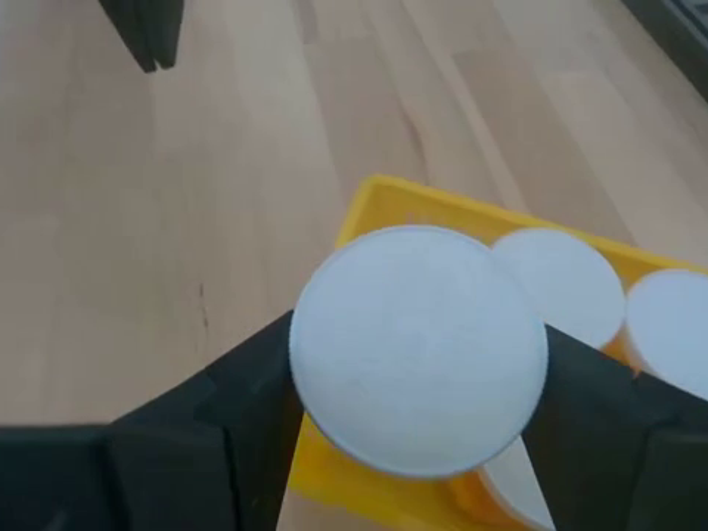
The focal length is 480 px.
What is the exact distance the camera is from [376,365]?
0.080 meters

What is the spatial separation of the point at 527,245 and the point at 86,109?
25.4cm

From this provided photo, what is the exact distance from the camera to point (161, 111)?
0.275m

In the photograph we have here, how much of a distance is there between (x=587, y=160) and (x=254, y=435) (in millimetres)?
261

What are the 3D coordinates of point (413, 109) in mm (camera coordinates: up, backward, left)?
(92, -283, -35)

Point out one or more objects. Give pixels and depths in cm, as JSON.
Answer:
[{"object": "white cap", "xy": [419, 347], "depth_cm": 8.0}]

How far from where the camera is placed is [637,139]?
28.0cm

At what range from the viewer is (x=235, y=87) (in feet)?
0.943

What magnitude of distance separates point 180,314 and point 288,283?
0.161 feet

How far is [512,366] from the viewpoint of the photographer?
0.260 feet

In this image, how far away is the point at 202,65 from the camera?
0.973ft

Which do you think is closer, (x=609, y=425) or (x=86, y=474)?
(x=86, y=474)

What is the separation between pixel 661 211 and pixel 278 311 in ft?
0.680

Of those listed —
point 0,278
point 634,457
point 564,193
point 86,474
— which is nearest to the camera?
point 86,474

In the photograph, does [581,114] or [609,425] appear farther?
[581,114]

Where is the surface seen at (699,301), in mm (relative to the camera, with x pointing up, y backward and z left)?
(-11, -148, -108)

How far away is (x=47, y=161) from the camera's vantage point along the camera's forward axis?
252mm

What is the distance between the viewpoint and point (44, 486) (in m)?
0.035
